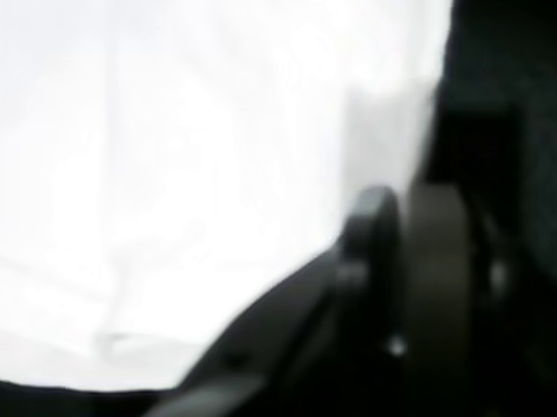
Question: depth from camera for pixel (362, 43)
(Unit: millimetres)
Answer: 154 mm.

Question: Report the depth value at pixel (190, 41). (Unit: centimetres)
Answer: 17.8 cm.

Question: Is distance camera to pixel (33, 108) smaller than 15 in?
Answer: Yes.

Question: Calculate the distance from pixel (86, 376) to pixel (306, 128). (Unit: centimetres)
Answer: 9.5 cm.

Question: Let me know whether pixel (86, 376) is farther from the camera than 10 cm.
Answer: Yes.

